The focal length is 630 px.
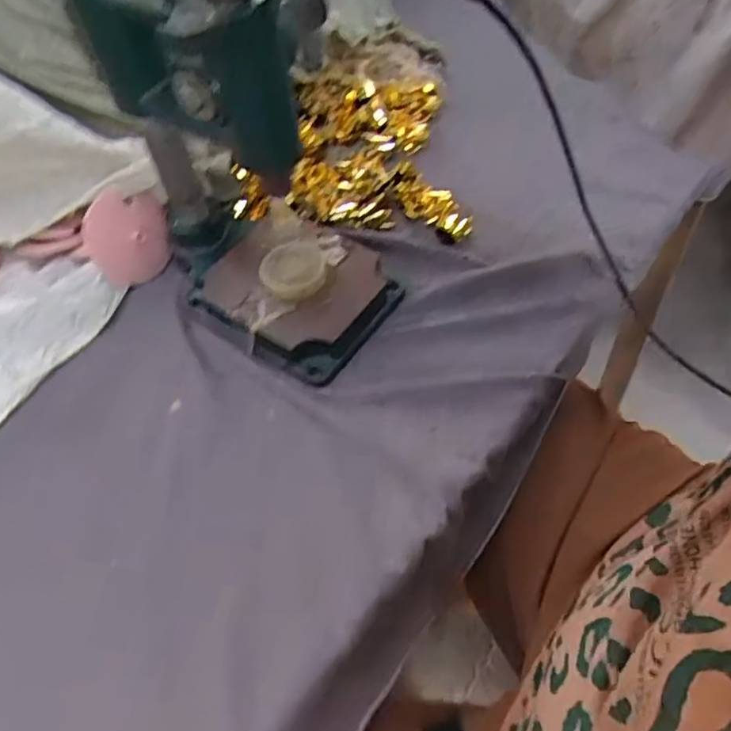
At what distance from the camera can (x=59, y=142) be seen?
0.507 m

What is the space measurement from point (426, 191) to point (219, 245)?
185 mm

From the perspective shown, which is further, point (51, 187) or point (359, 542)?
point (51, 187)

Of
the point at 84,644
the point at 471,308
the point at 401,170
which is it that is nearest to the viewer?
the point at 84,644

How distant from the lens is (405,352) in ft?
1.572

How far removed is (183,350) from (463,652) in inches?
26.65

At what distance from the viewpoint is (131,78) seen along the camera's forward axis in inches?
16.50

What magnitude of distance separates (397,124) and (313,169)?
0.310 ft

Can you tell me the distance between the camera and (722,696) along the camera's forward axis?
218 millimetres

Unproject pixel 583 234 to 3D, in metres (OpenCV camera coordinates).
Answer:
(0.182, -0.109, 0.518)

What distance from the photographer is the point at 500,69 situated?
60.2 centimetres

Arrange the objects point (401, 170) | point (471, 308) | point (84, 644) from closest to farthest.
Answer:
point (84, 644)
point (471, 308)
point (401, 170)

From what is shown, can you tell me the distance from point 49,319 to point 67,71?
0.210 metres

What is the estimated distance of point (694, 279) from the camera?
1.181m

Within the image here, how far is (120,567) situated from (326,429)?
0.170 m

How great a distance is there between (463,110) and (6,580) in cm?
56.4

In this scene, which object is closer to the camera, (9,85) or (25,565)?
(25,565)

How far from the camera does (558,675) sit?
0.368 metres

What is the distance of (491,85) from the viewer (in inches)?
24.49

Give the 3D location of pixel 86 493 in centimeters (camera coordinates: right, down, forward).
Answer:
(-19.6, 9.0, 45.6)

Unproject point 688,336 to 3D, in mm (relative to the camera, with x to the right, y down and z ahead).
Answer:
(642, -57, 1223)

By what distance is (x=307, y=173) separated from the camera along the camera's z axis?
0.601 meters

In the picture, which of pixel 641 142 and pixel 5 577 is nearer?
pixel 5 577
